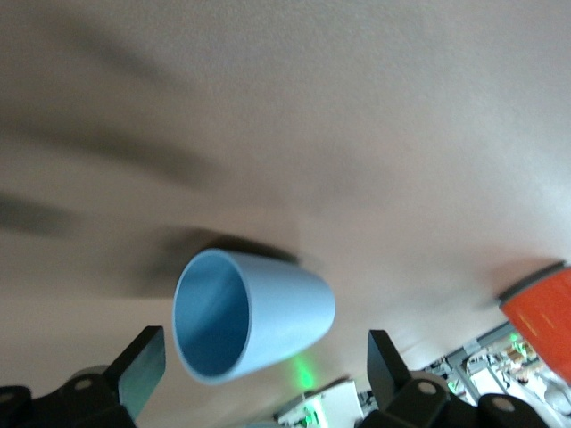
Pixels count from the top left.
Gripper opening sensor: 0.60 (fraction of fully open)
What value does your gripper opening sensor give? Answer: 0.60 of fully open
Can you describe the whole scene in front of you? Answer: A light blue cup lies on its side on a pale surface, with its open end facing left, between the two dark jaws of your gripper. Part of a shiny orange-red object with a dark rim shows at the right edge. Along the bottom right there is a cluttered background with some metal parts and bright green light.
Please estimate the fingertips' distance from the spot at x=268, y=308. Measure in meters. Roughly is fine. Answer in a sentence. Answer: From the end effector fingertips to the spot at x=268, y=308 it is 0.04 meters.
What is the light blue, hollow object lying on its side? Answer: A plastic cup
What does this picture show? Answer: It shows a light blue cup tipped over on a pale surface near your open black gripper, with part of an orange-red object off to the right.
